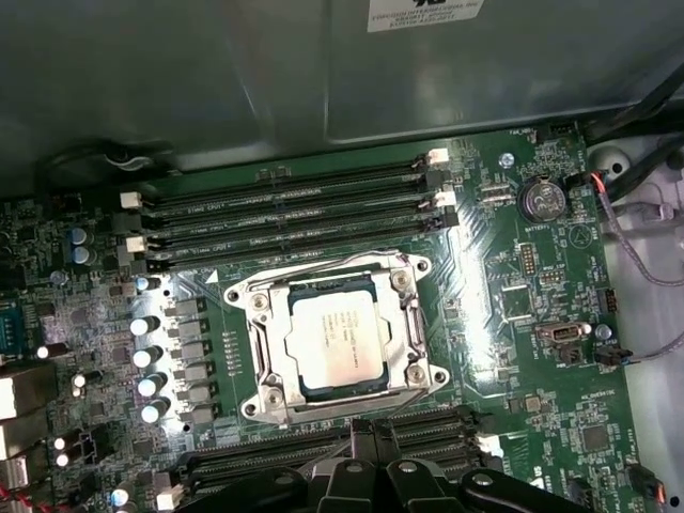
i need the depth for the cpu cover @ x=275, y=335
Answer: 20.2 centimetres.
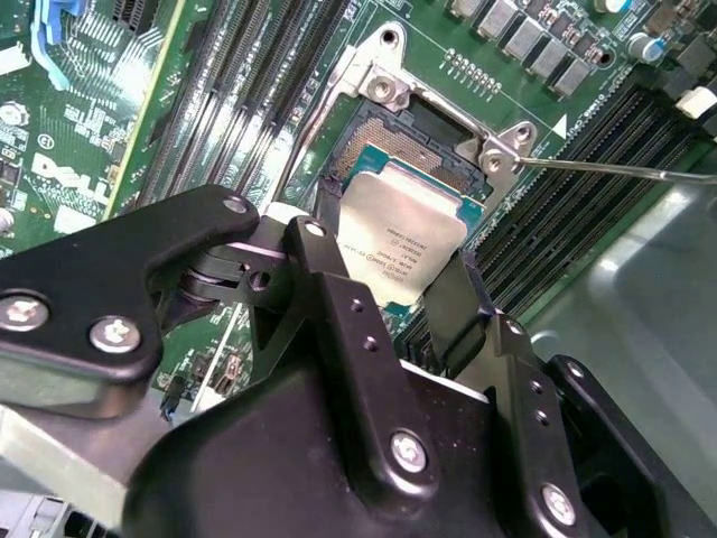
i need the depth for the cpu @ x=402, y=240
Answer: 14.9 centimetres.
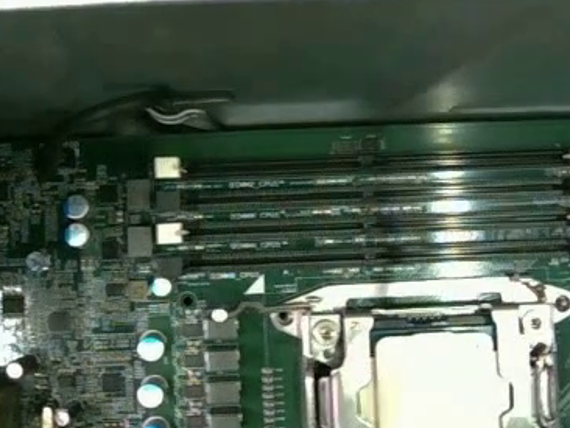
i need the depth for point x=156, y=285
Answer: 19.6 centimetres.
